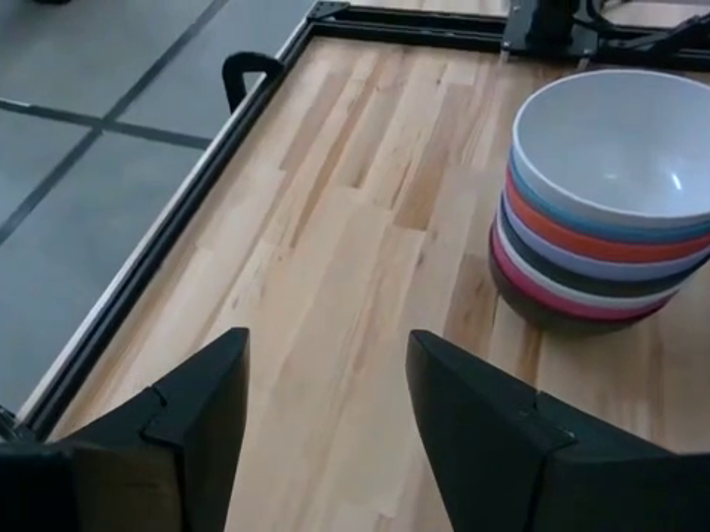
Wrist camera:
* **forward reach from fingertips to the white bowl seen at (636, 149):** 279 millimeters
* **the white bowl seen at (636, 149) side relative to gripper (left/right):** right
